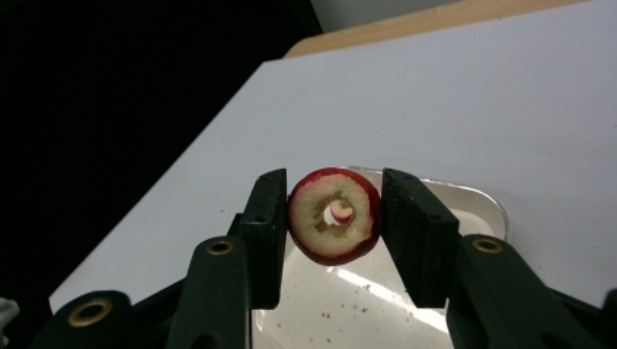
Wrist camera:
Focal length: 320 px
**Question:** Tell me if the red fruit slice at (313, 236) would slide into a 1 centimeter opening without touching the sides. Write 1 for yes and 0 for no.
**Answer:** 0

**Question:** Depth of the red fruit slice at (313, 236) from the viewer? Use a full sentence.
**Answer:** The distance from the camera to the red fruit slice at (313, 236) is 8.2 centimeters.

